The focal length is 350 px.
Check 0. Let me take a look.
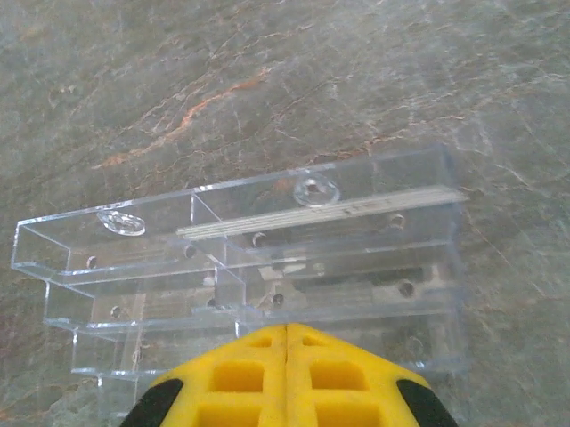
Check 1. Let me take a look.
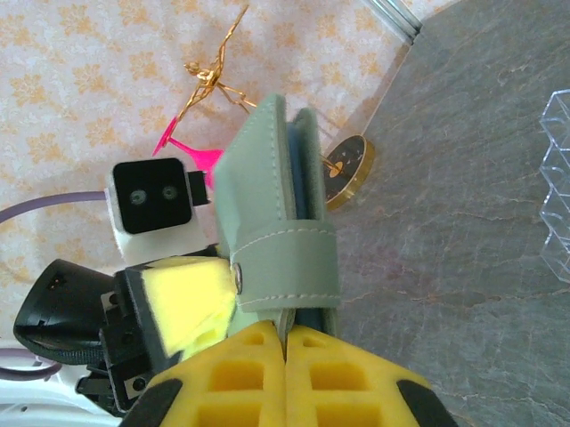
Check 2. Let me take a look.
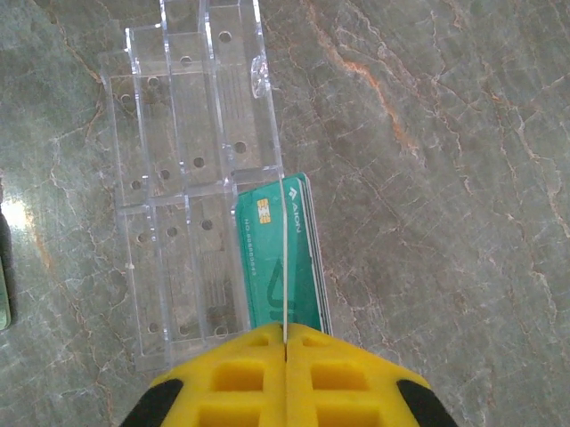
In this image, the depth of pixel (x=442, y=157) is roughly 26.9 centimetres.
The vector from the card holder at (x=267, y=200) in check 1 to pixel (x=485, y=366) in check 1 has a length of 28.0 centimetres.
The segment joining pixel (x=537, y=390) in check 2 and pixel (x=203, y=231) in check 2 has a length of 27.7 centimetres.
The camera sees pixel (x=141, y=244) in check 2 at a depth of 23.8 centimetres.
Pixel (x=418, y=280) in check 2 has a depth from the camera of 25.9 centimetres.
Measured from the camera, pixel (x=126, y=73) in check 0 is 34.3 centimetres away.
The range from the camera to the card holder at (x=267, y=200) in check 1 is 9.6 centimetres.
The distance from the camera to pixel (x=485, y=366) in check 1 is 28.0 centimetres.
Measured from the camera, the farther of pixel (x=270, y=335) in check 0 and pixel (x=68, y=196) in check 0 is pixel (x=68, y=196) in check 0.
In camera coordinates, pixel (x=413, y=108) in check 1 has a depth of 57.8 centimetres.
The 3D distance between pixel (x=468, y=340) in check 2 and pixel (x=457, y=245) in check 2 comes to 7.1 centimetres.
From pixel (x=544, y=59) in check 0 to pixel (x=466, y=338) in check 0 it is 18.1 centimetres.
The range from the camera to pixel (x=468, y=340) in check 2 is 25.9 centimetres.
